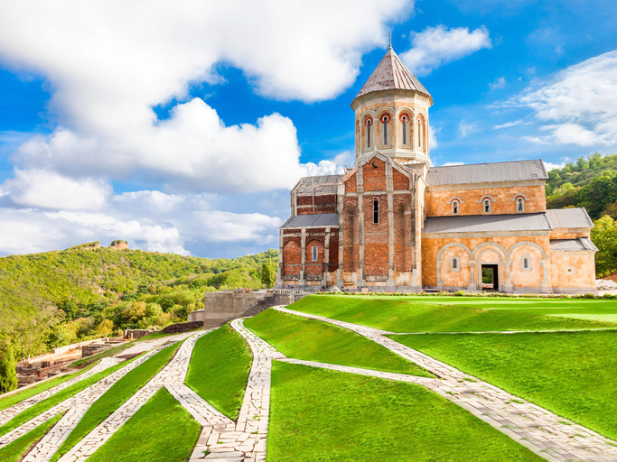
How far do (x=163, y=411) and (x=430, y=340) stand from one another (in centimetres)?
742

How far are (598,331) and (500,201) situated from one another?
28.0 m

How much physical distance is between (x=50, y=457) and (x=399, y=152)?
114 feet

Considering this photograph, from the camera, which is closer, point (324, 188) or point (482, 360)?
point (482, 360)

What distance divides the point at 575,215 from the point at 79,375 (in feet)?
122

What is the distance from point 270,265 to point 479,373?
185ft

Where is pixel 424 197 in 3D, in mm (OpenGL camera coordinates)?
(10270, 3007, -36644)

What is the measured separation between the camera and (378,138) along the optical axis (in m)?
39.0

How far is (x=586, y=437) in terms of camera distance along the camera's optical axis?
5.80 meters

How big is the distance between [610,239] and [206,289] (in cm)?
6121

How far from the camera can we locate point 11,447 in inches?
440

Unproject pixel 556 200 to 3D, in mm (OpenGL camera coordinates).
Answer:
(40827, 4995, -67624)

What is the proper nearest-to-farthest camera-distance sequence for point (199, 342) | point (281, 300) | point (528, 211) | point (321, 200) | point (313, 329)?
point (313, 329)
point (199, 342)
point (281, 300)
point (528, 211)
point (321, 200)

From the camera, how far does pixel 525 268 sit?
30.6 m

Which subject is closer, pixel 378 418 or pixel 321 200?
pixel 378 418

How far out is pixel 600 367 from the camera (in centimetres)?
789

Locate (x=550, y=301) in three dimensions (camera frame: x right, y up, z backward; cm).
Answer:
(1053, -308, -1784)

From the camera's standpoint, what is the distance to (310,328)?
57.1 ft

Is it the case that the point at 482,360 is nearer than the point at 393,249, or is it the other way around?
the point at 482,360

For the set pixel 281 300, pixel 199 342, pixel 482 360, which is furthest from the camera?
pixel 281 300

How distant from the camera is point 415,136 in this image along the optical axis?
38.7m

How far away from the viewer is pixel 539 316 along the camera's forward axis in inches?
459

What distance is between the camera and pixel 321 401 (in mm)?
8825
